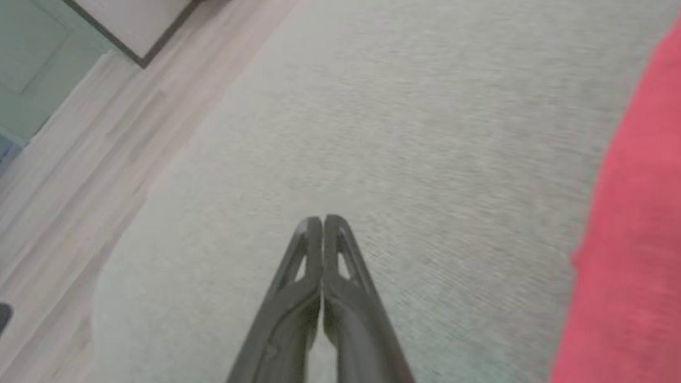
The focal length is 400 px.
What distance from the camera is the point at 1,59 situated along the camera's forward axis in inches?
91.79

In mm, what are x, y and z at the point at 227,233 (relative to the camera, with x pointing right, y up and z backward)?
(-78, -29, -274)

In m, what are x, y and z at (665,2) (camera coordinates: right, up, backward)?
(0.144, 0.084, -0.181)

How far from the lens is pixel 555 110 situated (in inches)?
7.07

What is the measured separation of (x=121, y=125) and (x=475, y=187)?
191.7cm

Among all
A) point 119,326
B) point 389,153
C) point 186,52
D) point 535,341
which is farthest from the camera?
point 186,52

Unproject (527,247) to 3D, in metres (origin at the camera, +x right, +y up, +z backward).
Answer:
(0.070, -0.021, -0.155)

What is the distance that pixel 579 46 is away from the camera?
19.2 centimetres

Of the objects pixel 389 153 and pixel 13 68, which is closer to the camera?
pixel 389 153

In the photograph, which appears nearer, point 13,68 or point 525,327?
point 525,327

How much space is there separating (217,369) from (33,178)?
8.495ft

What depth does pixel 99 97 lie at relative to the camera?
7.287ft

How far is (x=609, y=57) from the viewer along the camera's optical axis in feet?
0.588

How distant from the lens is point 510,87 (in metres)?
0.200

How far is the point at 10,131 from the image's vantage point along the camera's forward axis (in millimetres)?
2513

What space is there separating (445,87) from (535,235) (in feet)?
0.340

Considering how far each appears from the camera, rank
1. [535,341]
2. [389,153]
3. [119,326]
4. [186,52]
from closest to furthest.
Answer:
[535,341] → [389,153] → [119,326] → [186,52]

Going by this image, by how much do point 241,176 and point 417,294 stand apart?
0.180m

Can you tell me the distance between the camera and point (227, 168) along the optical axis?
12.69 inches

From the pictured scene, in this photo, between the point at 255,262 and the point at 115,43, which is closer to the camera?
the point at 255,262

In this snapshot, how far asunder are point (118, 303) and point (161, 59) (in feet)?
6.157

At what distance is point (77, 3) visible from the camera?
171.0 cm

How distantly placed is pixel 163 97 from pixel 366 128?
63.78 inches
